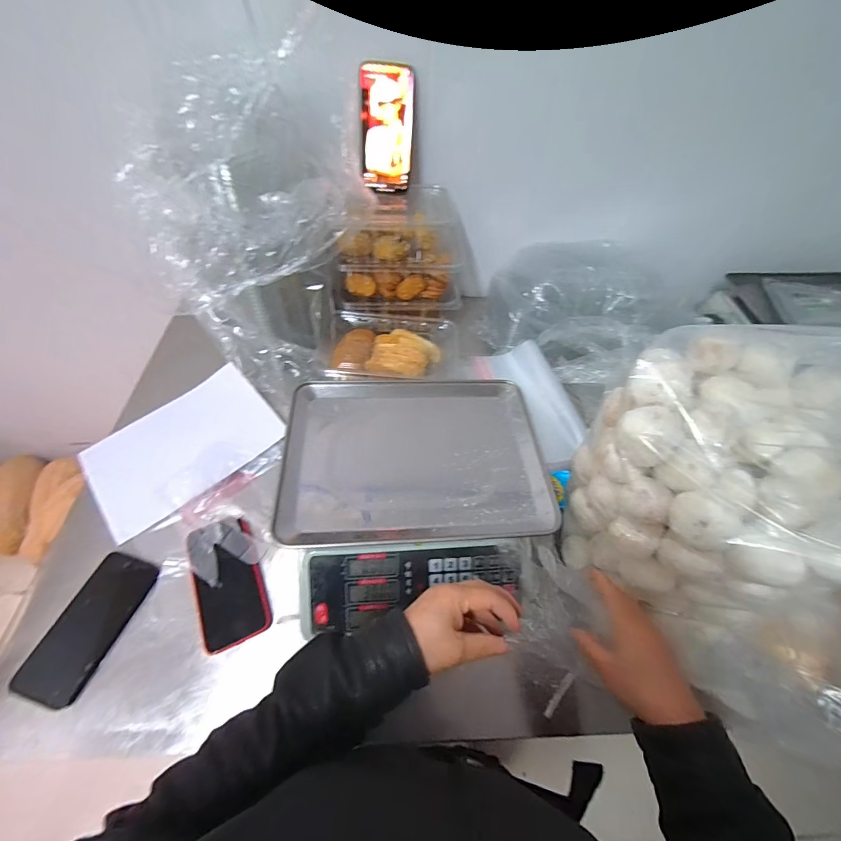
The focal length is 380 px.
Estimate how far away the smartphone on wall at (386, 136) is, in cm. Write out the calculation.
Edge pixels: (386, 62), (386, 193)
Real size parallel to the image plane ≈ 20.7 cm
Size in the image = 193 - 62 = 131 px
Depth = focal length * real size / size in the image = 380 * 20.7 / 131 = 60.0 cm
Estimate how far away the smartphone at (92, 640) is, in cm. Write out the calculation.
Edge pixels: (138, 557), (34, 703)
Real size parallel to the image plane ≈ 21.6 cm
Size in the image = sqrt((138 - 34)^2 + (703 - 557)^2) = 179 px
Depth = focal length * real size / size in the image = 380 * 21.6 / 179 = 45.9 cm
